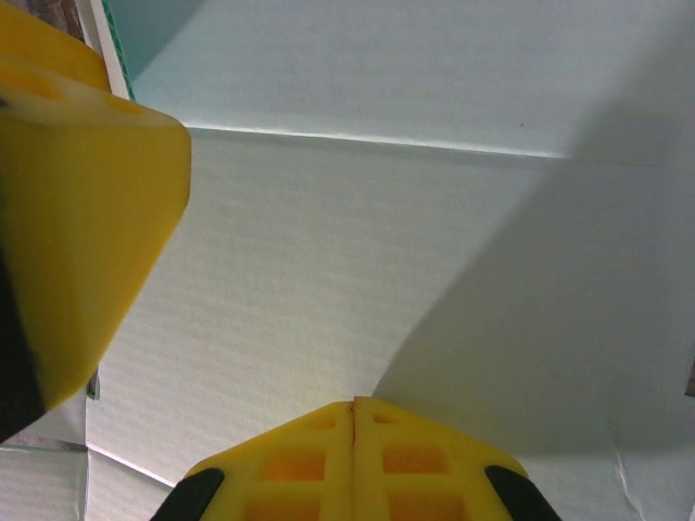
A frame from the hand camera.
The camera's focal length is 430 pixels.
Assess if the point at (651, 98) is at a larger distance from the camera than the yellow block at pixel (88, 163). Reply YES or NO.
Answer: YES.
